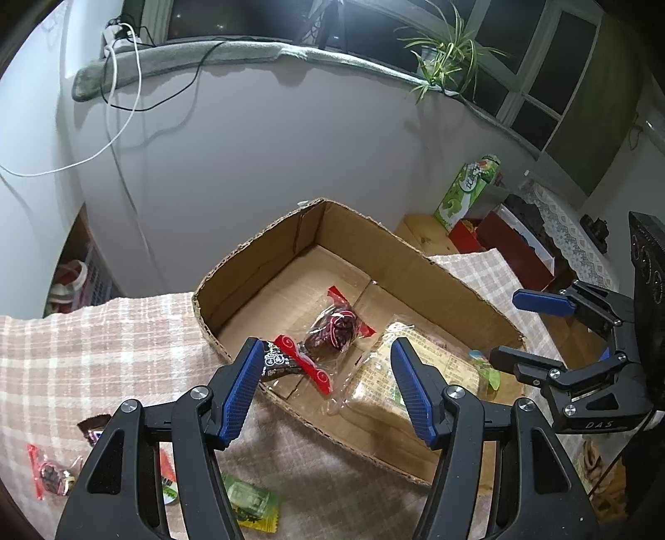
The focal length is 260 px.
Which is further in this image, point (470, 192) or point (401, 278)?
point (470, 192)

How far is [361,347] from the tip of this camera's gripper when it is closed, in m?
0.082

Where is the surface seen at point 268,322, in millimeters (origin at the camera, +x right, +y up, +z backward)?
(-50, -39, -208)

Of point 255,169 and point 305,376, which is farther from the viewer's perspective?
point 255,169

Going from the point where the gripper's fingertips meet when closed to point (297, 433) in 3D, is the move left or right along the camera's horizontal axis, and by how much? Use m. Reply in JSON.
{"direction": "left", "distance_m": 0.022}

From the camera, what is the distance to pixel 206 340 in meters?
0.189

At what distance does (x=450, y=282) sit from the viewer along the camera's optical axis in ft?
0.732

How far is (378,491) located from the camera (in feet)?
0.475

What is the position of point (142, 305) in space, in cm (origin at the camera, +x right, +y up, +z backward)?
(-16.9, -2.6, -18.8)

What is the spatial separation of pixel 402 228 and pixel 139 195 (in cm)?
80.8

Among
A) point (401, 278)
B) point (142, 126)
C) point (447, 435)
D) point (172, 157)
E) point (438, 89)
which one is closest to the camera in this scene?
point (447, 435)

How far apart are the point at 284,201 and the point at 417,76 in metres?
0.494

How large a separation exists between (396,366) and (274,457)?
12.3 cm

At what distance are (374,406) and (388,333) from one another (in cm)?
5.9

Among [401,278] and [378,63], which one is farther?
[378,63]

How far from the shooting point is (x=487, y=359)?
21.2cm

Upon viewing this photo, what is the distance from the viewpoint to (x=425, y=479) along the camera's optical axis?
0.496 feet

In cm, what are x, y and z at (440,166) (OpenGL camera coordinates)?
(35.6, 34.7, -69.9)

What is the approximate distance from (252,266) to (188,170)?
43.0 centimetres

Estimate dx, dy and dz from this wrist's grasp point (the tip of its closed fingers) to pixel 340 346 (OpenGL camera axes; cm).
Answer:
(0.9, -1.6, -4.9)

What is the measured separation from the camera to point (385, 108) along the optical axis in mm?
495

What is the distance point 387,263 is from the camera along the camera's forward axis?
0.249m

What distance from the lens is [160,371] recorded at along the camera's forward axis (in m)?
0.161

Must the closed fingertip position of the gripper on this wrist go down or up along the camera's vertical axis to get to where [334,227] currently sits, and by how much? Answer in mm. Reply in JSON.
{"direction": "up", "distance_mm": 84}

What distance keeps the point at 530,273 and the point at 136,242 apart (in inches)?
45.79

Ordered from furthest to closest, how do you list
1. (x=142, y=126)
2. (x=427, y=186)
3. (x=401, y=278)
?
(x=427, y=186) → (x=142, y=126) → (x=401, y=278)

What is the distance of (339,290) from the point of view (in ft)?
0.814
